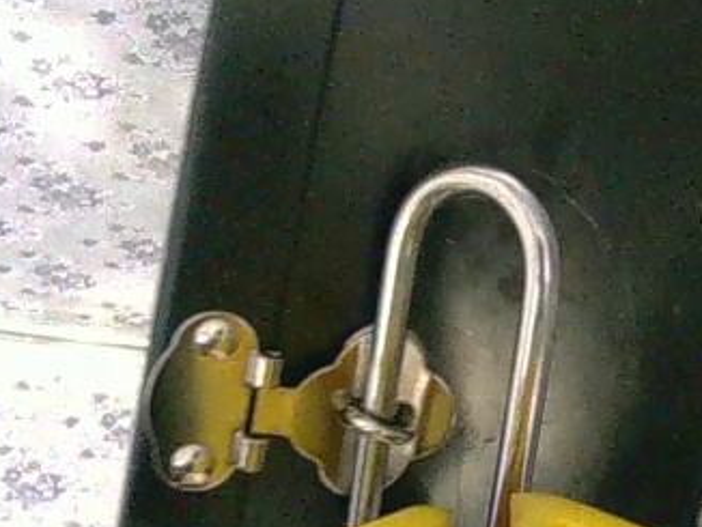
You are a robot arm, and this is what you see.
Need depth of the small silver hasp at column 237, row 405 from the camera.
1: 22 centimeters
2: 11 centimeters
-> 2: 11 centimeters
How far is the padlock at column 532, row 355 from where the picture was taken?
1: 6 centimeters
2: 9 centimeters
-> 2: 9 centimeters
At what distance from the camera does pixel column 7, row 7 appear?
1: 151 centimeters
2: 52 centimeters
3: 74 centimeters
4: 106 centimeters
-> 2: 52 centimeters
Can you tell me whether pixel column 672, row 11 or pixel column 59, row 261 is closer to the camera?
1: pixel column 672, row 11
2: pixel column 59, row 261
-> 1: pixel column 672, row 11
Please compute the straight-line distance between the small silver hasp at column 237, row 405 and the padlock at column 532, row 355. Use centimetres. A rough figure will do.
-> 4 centimeters.
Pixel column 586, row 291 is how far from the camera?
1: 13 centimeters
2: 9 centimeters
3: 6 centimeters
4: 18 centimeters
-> 1: 13 centimeters
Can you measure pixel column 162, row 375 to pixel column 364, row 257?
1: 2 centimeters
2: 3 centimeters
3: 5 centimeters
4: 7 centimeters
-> 2: 3 centimeters
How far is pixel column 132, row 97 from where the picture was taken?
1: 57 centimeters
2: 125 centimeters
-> 1: 57 centimeters
